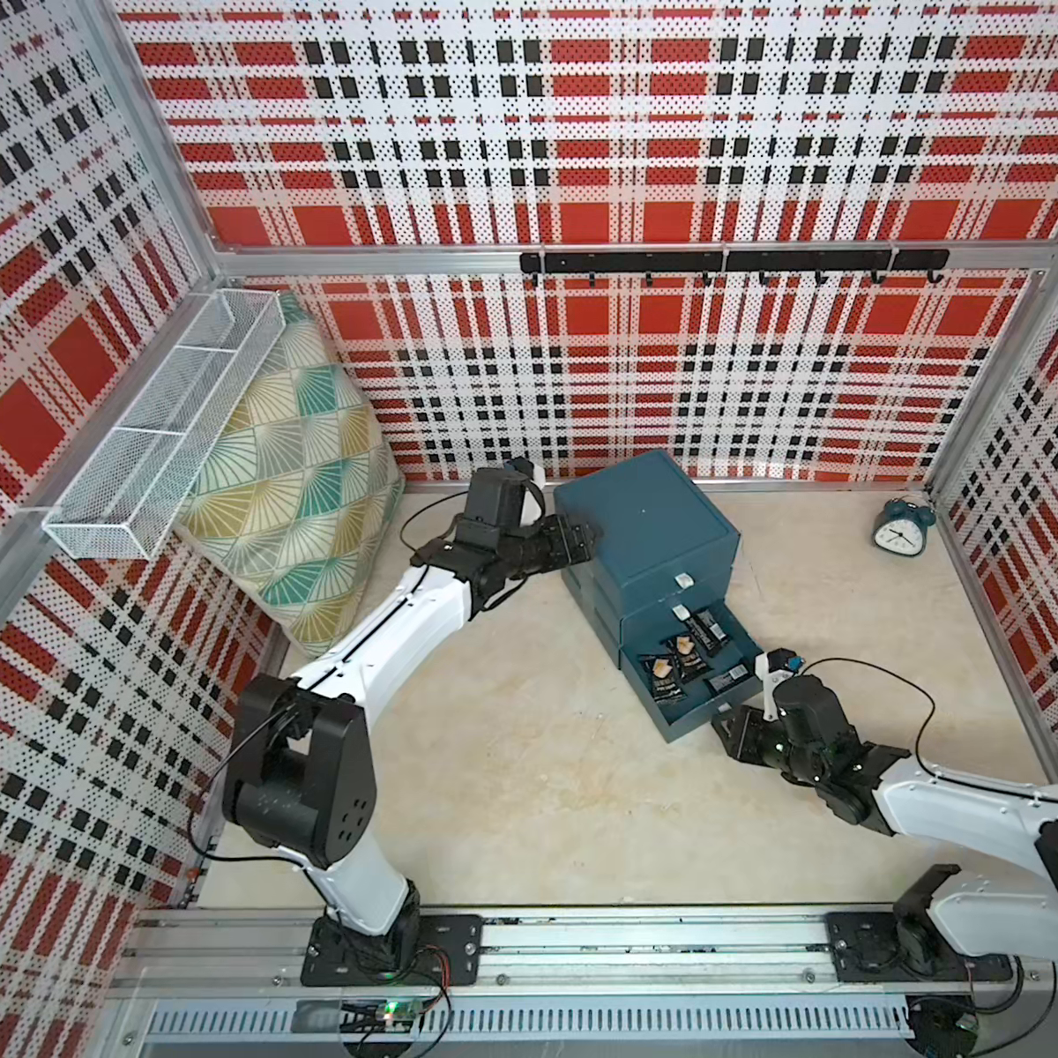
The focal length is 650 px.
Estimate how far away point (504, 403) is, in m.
1.162
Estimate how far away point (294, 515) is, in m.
0.879
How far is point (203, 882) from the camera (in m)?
0.811
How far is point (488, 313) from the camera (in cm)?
101.4
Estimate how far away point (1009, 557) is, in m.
1.075
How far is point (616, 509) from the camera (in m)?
0.905
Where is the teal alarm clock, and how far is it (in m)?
(903, 525), 1.093 m
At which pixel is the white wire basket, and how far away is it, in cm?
(134, 488), 70.8 cm
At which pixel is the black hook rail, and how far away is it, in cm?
(821, 262), 90.3 cm
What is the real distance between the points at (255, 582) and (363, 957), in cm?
49.6
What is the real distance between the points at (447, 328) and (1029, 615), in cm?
103.3
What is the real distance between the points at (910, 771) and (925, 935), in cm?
18.5
